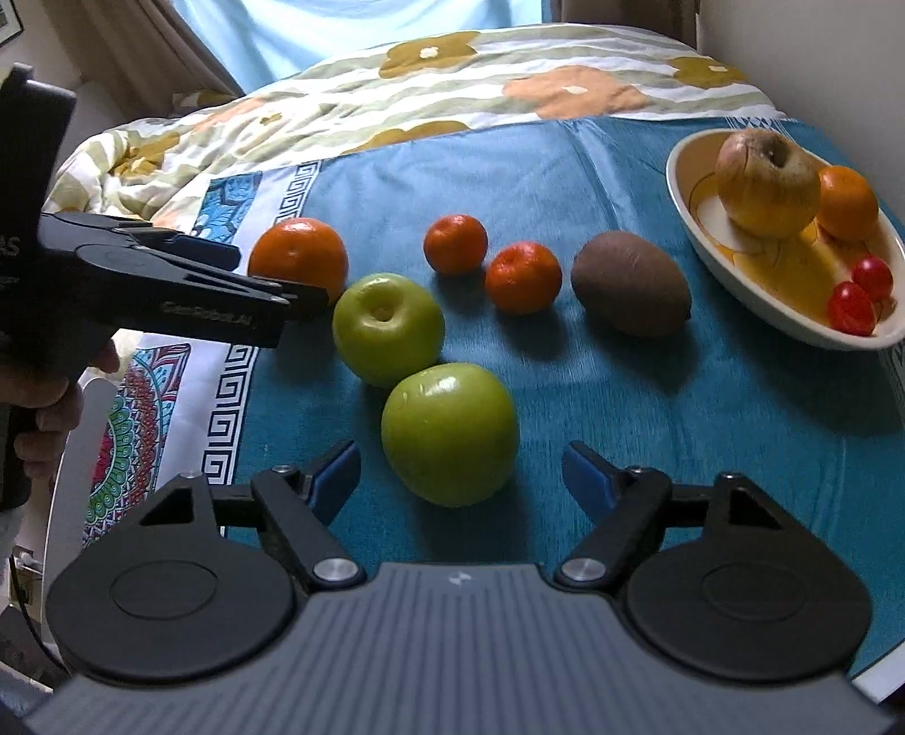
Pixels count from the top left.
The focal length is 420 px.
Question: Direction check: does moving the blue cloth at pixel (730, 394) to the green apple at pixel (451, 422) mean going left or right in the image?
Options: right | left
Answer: left

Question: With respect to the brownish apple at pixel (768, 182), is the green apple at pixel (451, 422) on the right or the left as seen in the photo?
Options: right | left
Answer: left

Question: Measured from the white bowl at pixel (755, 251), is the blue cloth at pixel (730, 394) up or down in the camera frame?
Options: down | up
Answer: down

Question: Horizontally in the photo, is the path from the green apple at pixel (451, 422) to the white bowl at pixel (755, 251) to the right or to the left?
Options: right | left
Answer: right

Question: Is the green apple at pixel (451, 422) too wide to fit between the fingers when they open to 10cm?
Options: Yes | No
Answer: No

